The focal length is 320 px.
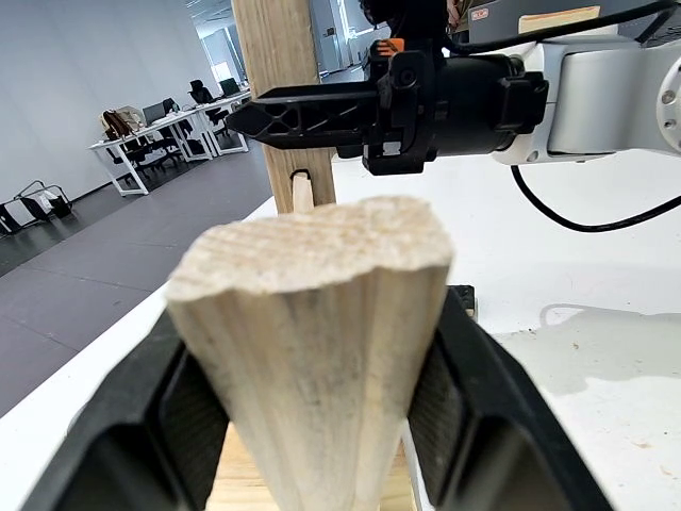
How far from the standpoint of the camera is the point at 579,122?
0.18m

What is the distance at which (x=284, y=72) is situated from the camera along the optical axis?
166mm

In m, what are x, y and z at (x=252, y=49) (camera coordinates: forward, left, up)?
(0.161, 0.044, 0.110)

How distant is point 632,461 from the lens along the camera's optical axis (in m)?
0.19

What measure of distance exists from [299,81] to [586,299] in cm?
30.2

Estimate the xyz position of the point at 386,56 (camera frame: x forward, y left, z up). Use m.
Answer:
(0.168, -0.024, 0.111)

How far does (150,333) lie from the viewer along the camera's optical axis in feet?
0.21

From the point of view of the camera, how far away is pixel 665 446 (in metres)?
0.19

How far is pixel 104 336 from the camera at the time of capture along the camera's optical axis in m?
0.44

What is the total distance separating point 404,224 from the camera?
6.3 cm

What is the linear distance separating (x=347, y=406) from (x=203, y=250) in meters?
0.04

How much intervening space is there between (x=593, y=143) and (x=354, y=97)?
13.4cm

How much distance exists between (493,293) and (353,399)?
0.30 metres

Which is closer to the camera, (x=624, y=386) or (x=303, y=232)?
(x=303, y=232)

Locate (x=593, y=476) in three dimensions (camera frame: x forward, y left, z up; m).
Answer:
(0.051, -0.040, -0.033)

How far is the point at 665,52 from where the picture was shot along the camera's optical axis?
0.497 feet

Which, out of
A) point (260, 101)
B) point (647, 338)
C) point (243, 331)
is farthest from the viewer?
point (647, 338)

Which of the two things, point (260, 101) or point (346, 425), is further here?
point (260, 101)

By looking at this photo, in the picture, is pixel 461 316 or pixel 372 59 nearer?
pixel 461 316

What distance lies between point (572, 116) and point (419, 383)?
0.19 metres

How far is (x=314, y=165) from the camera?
191 millimetres

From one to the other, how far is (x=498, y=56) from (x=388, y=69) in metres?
0.06

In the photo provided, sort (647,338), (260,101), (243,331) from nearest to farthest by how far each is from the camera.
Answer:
(243,331) → (260,101) → (647,338)
